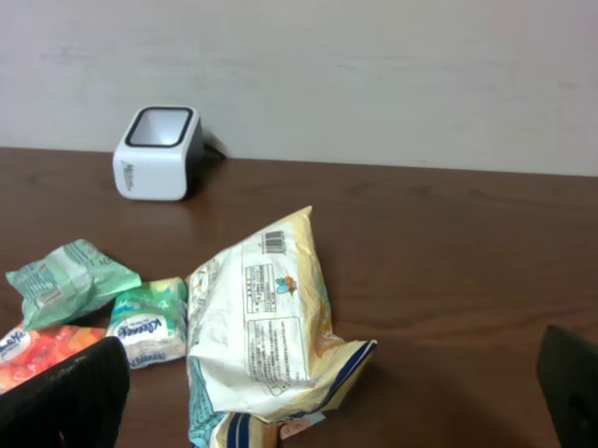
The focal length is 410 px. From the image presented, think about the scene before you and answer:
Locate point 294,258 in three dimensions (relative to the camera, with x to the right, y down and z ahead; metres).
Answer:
(-0.003, 0.025, 0.297)

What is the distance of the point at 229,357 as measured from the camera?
0.241 m

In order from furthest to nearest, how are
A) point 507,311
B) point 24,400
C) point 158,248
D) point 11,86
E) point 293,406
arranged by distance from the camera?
point 11,86
point 158,248
point 507,311
point 293,406
point 24,400

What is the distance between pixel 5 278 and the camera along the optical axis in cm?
38.8

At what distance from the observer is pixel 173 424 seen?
0.260m

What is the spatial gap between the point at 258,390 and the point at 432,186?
1.350 feet

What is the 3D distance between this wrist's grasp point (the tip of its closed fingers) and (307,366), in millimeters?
150

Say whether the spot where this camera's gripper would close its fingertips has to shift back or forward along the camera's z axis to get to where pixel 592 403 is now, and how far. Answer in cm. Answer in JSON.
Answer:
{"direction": "back", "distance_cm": 1.9}

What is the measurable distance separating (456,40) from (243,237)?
0.362 metres

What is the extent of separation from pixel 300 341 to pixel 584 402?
0.184 meters

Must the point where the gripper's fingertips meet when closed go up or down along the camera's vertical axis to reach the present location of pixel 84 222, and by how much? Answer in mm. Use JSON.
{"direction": "up", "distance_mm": 37}

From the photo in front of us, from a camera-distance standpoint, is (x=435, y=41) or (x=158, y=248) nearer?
(x=158, y=248)

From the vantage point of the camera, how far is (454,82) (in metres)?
0.523

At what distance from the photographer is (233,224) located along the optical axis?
1.518 feet

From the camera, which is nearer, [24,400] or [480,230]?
[24,400]

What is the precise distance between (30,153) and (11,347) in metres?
0.477

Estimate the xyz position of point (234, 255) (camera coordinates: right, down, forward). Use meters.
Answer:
(-0.047, 0.024, 0.306)

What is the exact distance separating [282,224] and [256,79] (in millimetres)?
311

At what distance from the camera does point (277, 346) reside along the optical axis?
24.6 centimetres

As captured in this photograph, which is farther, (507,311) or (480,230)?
(480,230)

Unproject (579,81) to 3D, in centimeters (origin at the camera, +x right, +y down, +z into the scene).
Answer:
(36.6, -18.6, 50.0)

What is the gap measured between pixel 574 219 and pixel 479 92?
0.666 feet

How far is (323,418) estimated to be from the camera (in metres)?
0.258

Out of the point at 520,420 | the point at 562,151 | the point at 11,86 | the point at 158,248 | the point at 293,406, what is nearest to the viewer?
the point at 293,406

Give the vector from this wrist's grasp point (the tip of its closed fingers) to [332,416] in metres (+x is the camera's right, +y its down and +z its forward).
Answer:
(0.016, 0.091, 0.166)

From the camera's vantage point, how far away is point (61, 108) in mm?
623

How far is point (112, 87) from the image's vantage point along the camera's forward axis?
1.952ft
